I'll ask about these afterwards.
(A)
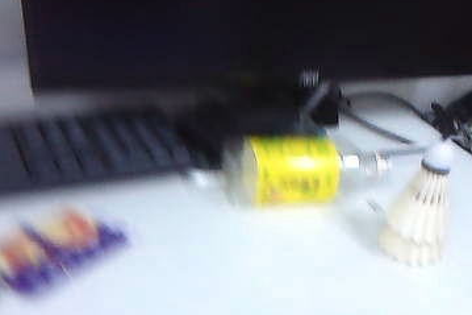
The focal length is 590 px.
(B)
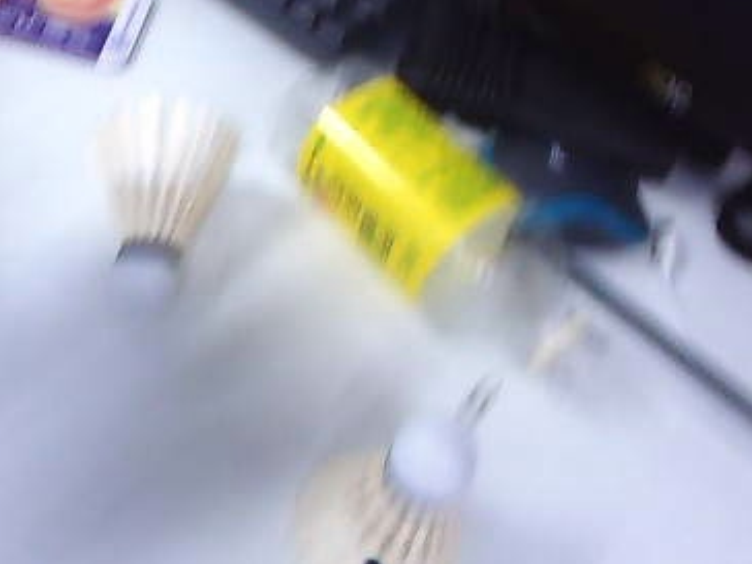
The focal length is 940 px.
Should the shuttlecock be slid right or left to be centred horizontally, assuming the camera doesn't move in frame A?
Left
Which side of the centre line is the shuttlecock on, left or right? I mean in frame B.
Left
